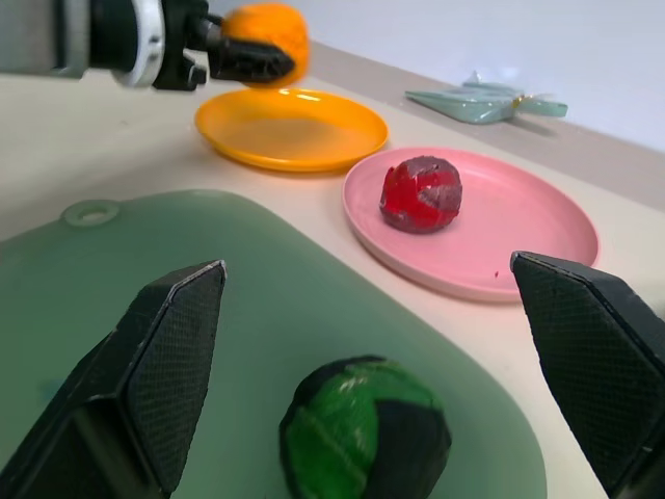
Q1. Find the depth of the point at (367, 420).
A. 21.6 cm
B. 13.5 cm
A1. B

Q2. What's the camera's distance to the point at (539, 273)?
A. 5.3 cm
B. 8.9 cm
A2. B

Q3. In this photo, does the point at (348, 277) lie less than 10 cm from the point the shot was taken from?
A. Yes
B. No
A3. B

Q4. depth from camera for the point at (366, 64)
A. 71.2 cm
B. 149.0 cm
A4. A

Q5. What's the additional depth of the point at (215, 178) compared with the point at (158, 317)?
A. 73.6 cm
B. 29.0 cm
C. 46.2 cm
A5. B

Q6. Give me the direct distance from the point at (367, 420) to the point at (366, 64).
A. 41.9 cm
B. 187.7 cm
C. 69.1 cm
D. 113.9 cm
A6. C

Q7. what depth is the point at (254, 43) at
A. 27.7 cm
B. 14.6 cm
C. 52.4 cm
D. 99.1 cm
A7. A

